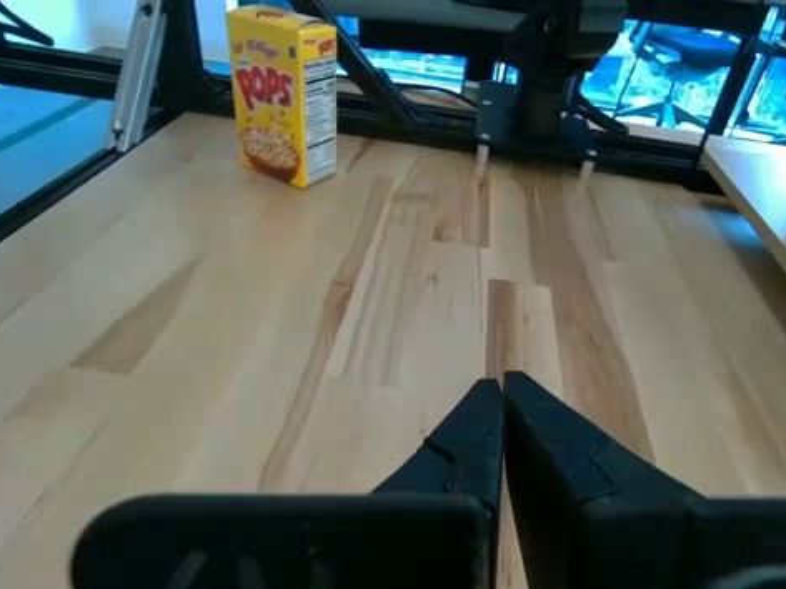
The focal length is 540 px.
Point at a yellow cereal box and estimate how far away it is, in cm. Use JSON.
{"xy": [282, 42], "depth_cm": 38.6}
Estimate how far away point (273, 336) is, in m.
0.307
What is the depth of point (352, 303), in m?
0.341
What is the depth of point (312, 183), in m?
0.460
